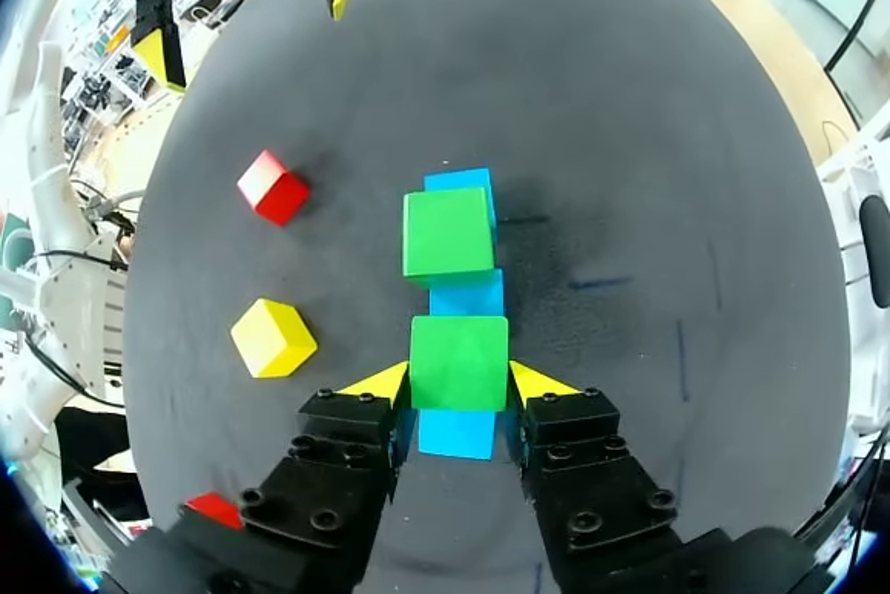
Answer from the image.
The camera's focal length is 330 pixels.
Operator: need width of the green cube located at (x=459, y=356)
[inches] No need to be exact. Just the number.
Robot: 1
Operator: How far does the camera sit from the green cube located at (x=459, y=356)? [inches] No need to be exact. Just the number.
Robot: 3
